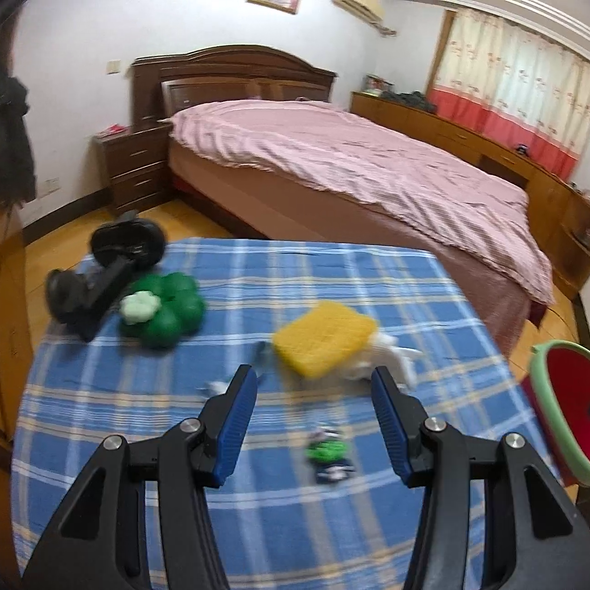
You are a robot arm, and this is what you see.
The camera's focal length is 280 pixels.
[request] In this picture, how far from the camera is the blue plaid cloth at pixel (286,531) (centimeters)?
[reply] 14.6 cm from the camera.
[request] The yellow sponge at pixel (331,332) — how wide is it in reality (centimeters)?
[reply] I'd say 7.7 cm.
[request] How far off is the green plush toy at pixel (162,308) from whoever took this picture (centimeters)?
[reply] 23.5 cm or so.
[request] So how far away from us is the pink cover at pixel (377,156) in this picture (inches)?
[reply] I'd say 46.3 in.
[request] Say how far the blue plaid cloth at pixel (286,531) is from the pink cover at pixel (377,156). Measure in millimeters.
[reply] I'd say 1366 mm.
